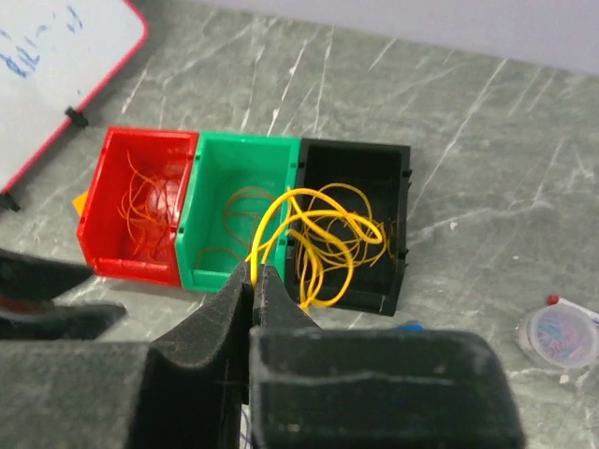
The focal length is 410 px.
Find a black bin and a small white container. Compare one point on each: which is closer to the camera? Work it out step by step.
Black bin: at (370, 166), depth ≈ 48.2 cm
Small white container: at (557, 334), depth ≈ 39.1 cm
Comparison: 39.1 < 48.2
Closer: small white container
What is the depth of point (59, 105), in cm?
56.0
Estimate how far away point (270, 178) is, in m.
0.534
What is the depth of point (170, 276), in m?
0.468
